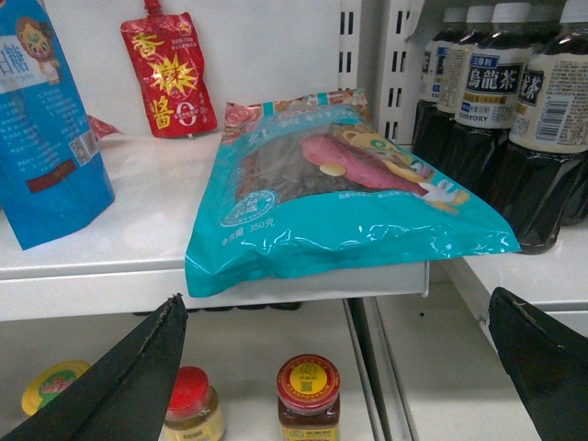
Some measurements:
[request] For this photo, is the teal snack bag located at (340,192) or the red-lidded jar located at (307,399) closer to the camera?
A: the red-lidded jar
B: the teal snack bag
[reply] B
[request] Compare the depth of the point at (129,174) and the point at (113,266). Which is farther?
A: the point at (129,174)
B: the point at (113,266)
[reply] A
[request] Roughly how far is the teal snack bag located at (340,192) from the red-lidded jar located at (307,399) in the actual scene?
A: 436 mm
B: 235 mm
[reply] B
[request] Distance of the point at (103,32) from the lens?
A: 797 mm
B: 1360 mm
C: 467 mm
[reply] C
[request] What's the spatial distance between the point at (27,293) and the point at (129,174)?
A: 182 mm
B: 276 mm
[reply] A
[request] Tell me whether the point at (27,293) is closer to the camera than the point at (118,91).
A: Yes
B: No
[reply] A
